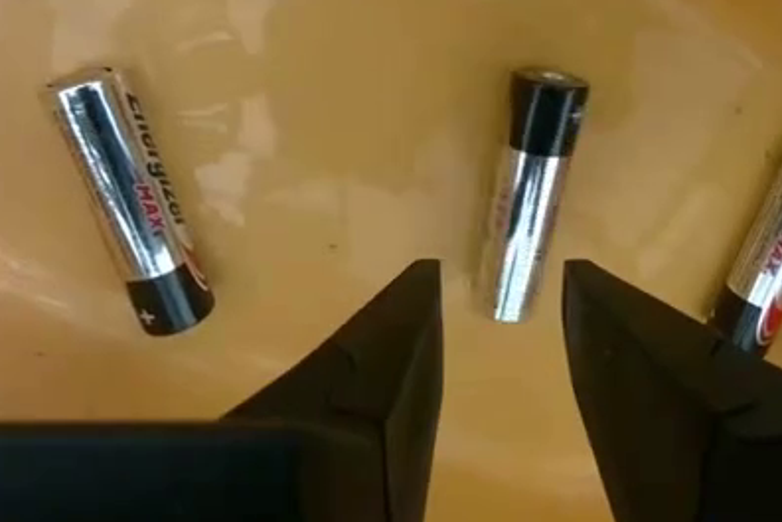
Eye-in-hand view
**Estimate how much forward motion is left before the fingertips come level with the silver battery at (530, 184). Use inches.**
The approach-axis offset between the TCP and the silver battery at (530, 184) is 0.9 in.

